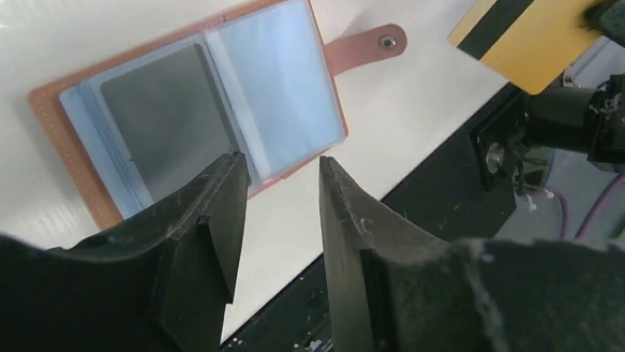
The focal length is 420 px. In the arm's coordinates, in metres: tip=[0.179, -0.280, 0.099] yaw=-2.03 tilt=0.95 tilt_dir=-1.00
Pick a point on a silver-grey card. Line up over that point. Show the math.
Silver-grey card: pixel (161, 117)
Going straight down, the gripper lands at: (191, 130)
Gap right in the picture ≈ -0.016 m
Gap up in the picture ≈ 0.008 m
Picture right, in the arm's axes = (cos(yaw), sin(yaw)) = (cos(-2.03), sin(-2.03)) = (-0.443, -0.896)
Picture up, in the arm's axes = (-sin(yaw), cos(yaw)) = (0.896, -0.443)
Move = gap right × picture right + gap up × picture up = -0.016 × (-0.443, -0.896) + 0.008 × (0.896, -0.443) = (0.014, 0.011) m
Target = tip + move = (0.179, -0.280) + (0.014, 0.011) = (0.193, -0.269) m
Distance to move = √(0.014² + 0.011²) = 0.018 m
Lined up before the move (within 0.02 m)? 0.018 < 0.02, so yes
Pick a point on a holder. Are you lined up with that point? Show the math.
Holder: pixel (299, 15)
Going straight down, the gripper lands at: (191, 130)
Gap right in the picture ≈ 0.066 m
Gap up in the picture ≈ 0.063 m
Picture right, in the arm's axes = (cos(yaw), sin(yaw)) = (cos(-2.03), sin(-2.03)) = (-0.443, -0.896)
Picture up, in the arm's axes = (-sin(yaw), cos(yaw)) = (0.896, -0.443)
Move = gap right × picture right + gap up × picture up = 0.066 × (-0.443, -0.896) + 0.063 × (0.896, -0.443) = (0.027, -0.087) m
Target = tip + move = (0.179, -0.280) + (0.027, -0.087) = (0.206, -0.367) m
Distance to move = √(0.027² + (-0.087)²) = 0.091 m
Lined up (within 0.02 m)? 0.091 ≥ 0.02, so no
